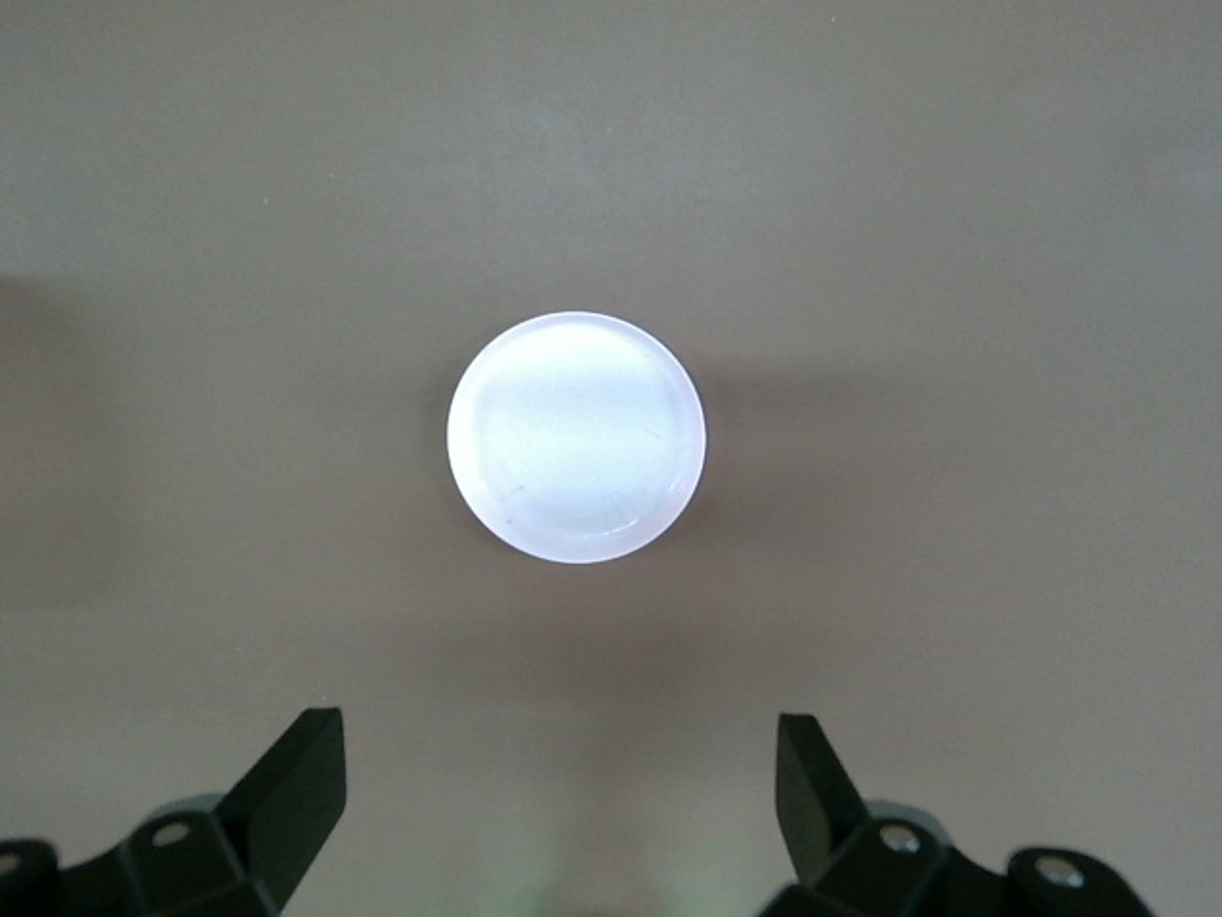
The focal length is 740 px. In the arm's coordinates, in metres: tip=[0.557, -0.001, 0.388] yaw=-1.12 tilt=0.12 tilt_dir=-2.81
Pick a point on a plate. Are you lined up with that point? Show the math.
Plate: pixel (575, 434)
Spot straight below the gripper: (603, 419)
Error right in the picture ≈ -0.021 m
Error up in the picture ≈ -0.011 m
Picture right, in the arm's axes = (cos(yaw), sin(yaw)) = (cos(-1.12), sin(-1.12)) = (0.436, -0.900)
Picture up, in the arm's axes = (-sin(yaw), cos(yaw)) = (0.900, 0.436)
Move = error right × picture right + error up × picture up = -0.021 × (0.436, -0.900) + (-0.011) × (0.900, 0.436) = (-0.019, 0.014) m
Target = tip + move = (0.557, -0.001) + (-0.019, 0.014) = (0.538, 0.013) m
Length of the move = √((-0.019)² + 0.014²) = 0.024 m
Lined up (within 0.02 m)? 0.024 ≥ 0.02, so no
